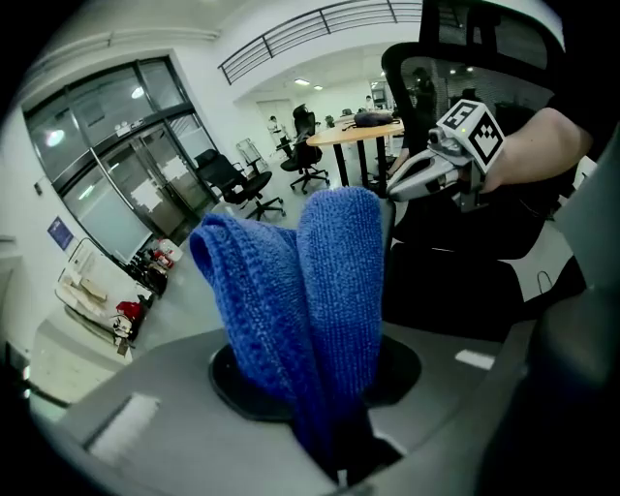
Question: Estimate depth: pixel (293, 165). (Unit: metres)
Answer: 1.89 m

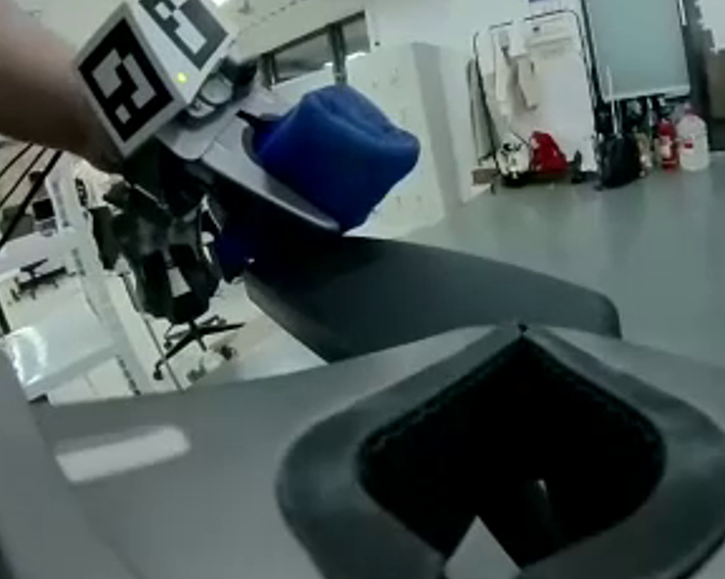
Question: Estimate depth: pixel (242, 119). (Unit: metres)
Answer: 0.27 m

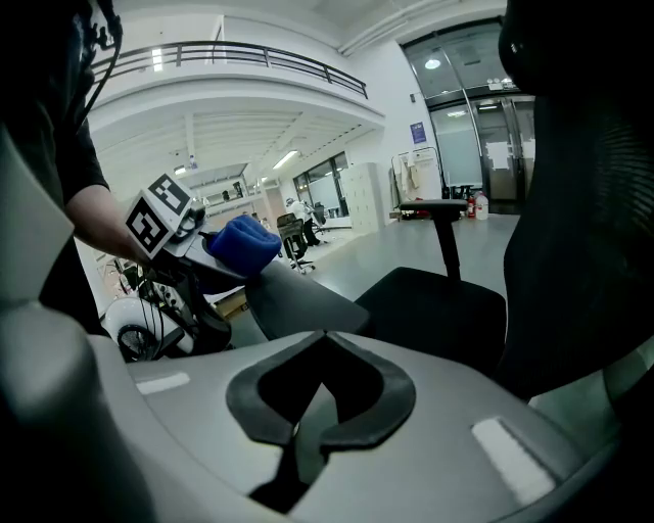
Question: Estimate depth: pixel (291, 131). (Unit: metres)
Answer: 2.56 m

